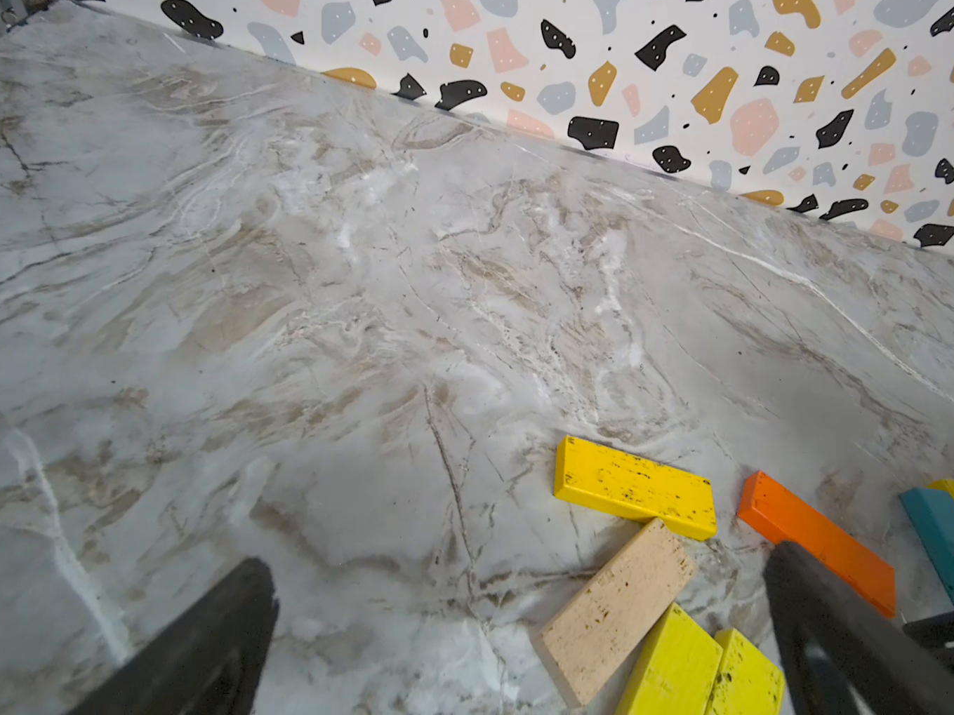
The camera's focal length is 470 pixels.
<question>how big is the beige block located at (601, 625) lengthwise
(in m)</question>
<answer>0.090</answer>
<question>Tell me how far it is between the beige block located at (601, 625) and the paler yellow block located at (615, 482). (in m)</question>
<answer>0.065</answer>
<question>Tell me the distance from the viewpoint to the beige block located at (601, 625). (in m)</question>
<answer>0.211</answer>
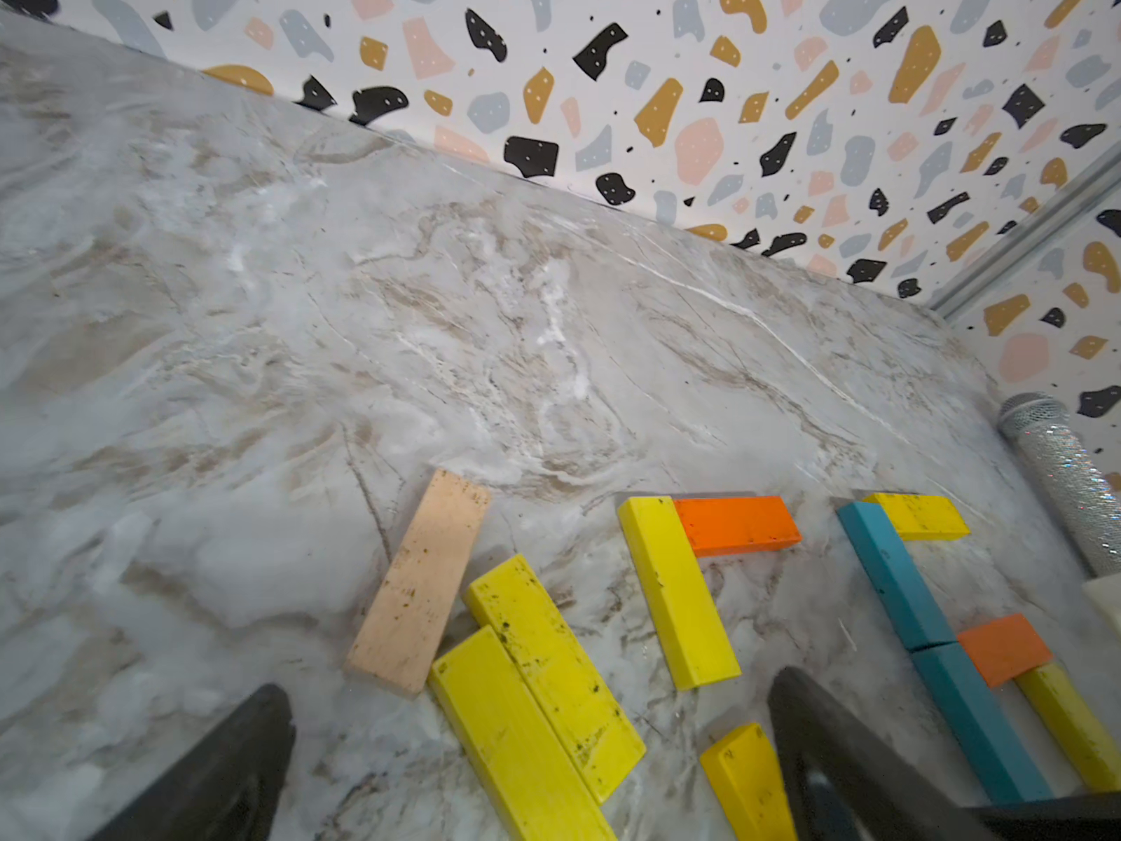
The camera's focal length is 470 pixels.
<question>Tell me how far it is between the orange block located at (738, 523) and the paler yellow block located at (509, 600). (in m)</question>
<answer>0.152</answer>
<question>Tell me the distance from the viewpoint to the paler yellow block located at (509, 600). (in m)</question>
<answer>0.204</answer>
